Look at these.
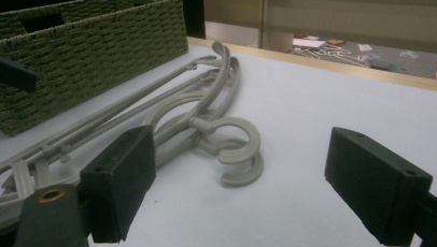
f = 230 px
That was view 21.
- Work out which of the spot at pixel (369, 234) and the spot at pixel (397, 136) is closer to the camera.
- the spot at pixel (369, 234)
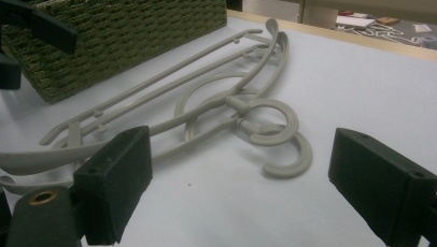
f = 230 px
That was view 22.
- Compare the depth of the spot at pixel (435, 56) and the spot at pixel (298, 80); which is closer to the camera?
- the spot at pixel (298, 80)
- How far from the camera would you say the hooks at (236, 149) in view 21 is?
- 27.1 cm
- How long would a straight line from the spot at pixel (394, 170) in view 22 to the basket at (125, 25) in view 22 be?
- 39.0 cm
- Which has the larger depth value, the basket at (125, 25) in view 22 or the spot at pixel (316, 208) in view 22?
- the basket at (125, 25) in view 22
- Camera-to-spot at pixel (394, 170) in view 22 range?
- 7.0 cm
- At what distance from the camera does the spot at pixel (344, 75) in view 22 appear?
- 33.0 cm
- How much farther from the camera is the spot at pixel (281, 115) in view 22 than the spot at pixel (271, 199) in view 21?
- 5.3 cm
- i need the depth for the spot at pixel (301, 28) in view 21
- 165.4 cm
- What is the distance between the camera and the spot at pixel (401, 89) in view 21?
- 36.6 cm
